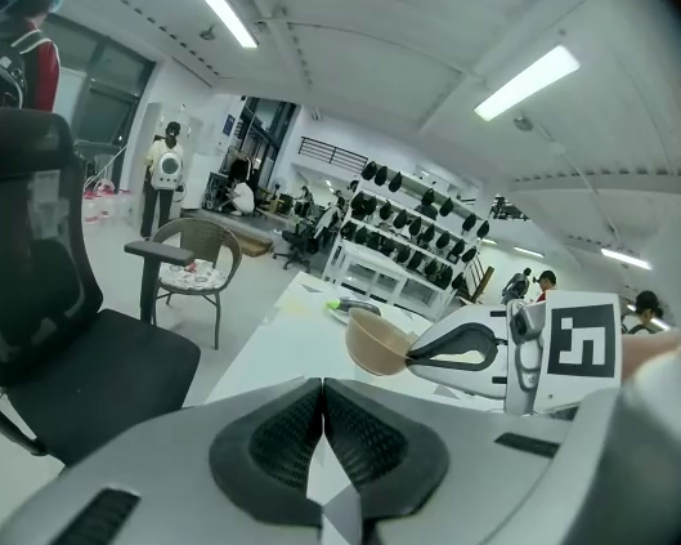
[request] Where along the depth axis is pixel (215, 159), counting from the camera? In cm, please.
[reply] 342.2 centimetres.
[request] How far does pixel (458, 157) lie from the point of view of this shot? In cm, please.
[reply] 274.3 centimetres.
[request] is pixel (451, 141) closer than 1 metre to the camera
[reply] Nope.
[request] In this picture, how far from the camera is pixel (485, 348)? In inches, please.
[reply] 6.8 inches.
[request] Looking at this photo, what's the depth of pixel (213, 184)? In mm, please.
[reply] 3487 millimetres.
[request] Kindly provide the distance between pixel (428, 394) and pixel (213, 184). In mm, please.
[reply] 4780 millimetres.
